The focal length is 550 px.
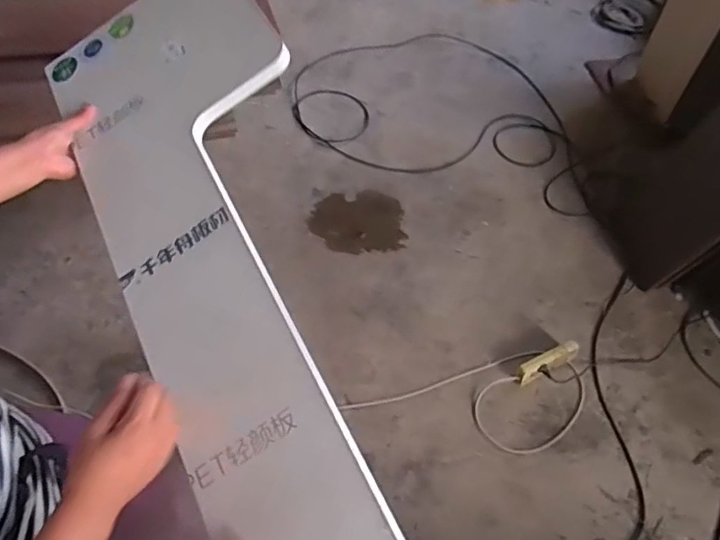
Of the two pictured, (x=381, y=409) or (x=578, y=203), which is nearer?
(x=381, y=409)

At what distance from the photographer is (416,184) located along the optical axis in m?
2.300

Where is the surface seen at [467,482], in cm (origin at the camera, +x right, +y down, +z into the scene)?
(30.4, 59.6, 152.9)

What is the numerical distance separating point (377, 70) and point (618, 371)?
181.9 cm

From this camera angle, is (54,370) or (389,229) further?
(389,229)

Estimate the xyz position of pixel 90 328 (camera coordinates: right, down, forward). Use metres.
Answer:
(-0.841, 0.182, 1.747)

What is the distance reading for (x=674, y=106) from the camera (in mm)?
2461

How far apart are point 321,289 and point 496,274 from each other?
637 millimetres

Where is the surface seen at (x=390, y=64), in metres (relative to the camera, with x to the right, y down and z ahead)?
(0.157, -1.045, 2.784)

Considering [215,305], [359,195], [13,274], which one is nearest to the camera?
[215,305]

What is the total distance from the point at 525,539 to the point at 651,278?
1.109 meters

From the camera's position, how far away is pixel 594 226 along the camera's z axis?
2146 millimetres

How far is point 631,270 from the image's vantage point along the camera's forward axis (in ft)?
6.752

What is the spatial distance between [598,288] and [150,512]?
1.606 meters

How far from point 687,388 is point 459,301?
0.764m

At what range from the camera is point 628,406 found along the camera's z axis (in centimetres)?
169.6

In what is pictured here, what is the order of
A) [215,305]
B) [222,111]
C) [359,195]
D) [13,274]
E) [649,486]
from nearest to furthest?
[215,305]
[222,111]
[649,486]
[13,274]
[359,195]

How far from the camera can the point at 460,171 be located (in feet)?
7.781

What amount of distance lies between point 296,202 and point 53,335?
3.024ft

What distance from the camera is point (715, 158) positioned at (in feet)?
5.830

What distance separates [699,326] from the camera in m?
1.893

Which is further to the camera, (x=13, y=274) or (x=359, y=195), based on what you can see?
(x=359, y=195)

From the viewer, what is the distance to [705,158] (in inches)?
71.10
